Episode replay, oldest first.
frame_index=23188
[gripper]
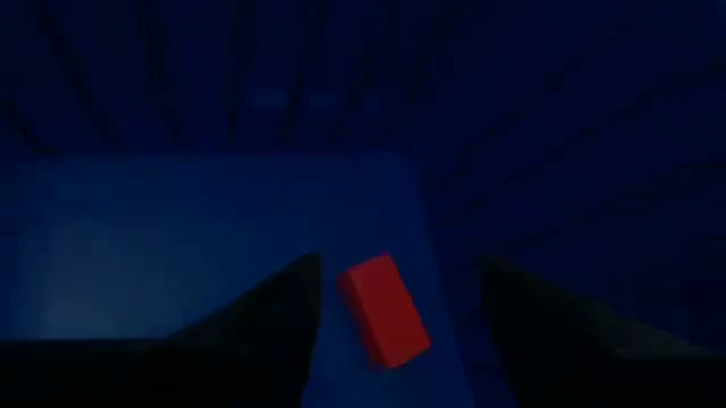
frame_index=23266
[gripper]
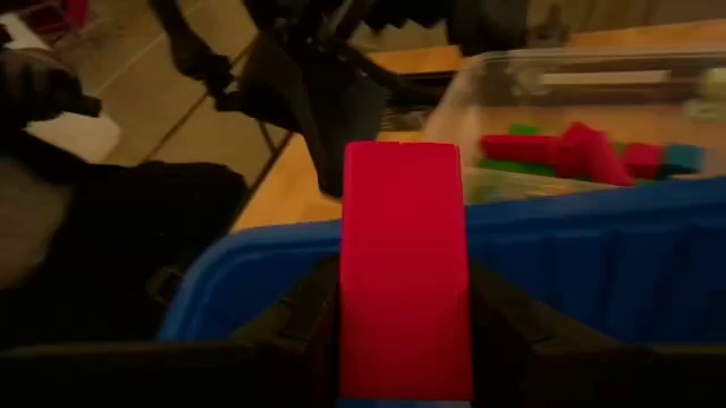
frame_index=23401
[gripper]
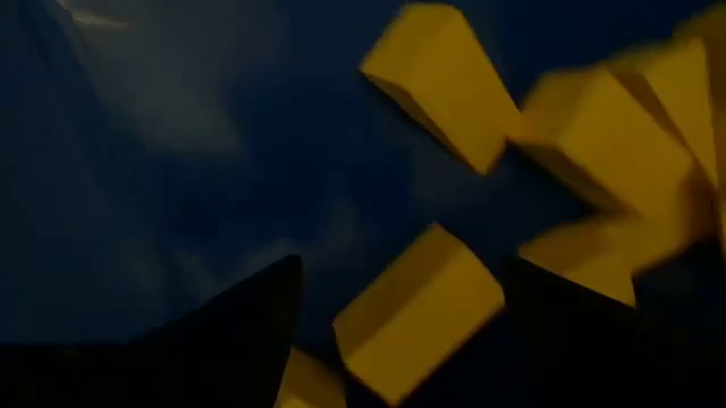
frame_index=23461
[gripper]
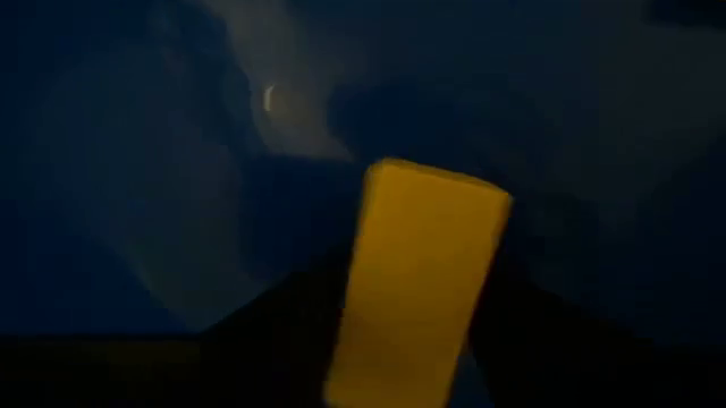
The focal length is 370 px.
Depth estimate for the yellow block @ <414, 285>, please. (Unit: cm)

8.6

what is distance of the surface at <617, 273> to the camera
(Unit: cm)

10.5

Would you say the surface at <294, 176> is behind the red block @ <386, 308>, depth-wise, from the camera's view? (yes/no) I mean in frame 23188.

Yes.

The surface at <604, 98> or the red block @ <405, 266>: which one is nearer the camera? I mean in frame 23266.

red block @ <405, 266>

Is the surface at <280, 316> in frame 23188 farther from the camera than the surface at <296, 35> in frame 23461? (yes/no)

No.

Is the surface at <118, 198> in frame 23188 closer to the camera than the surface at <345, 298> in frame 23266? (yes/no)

No.

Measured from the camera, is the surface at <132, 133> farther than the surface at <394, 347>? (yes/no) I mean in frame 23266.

Yes.

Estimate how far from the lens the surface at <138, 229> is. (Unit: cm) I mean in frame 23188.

20.6

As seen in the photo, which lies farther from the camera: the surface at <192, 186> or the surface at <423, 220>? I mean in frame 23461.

surface at <192, 186>

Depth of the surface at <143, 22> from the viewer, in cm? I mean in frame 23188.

14.8

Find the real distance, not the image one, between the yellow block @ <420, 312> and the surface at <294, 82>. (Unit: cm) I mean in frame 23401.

9.3

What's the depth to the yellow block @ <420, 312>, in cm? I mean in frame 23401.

12.7

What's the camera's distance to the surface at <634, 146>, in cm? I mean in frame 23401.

12.5

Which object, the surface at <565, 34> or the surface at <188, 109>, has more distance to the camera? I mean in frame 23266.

surface at <188, 109>

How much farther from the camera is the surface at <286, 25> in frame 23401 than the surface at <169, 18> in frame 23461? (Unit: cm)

2.9

